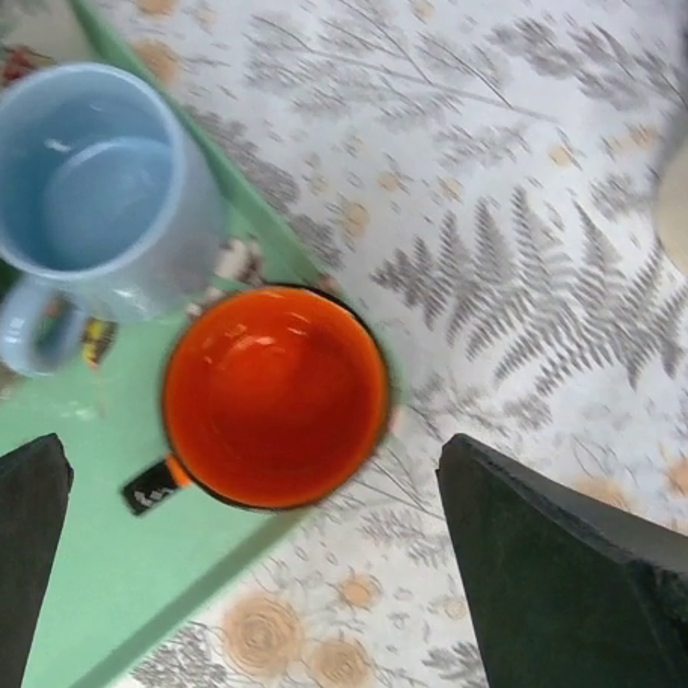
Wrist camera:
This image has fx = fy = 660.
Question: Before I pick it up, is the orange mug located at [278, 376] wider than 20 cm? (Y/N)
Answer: N

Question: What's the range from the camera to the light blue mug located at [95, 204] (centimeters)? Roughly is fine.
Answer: 34 cm

